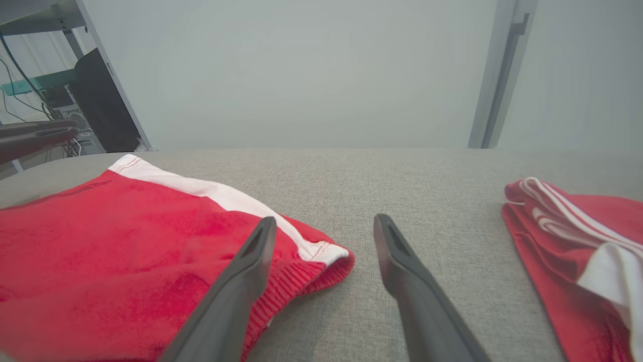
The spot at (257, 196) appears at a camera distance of 25.1 centimeters.
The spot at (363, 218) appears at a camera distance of 20.2 centimeters.
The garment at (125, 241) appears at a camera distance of 17.0 centimeters.
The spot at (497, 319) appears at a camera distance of 12.4 centimeters.
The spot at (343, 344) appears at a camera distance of 12.4 centimeters.
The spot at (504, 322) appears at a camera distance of 12.2 centimeters.
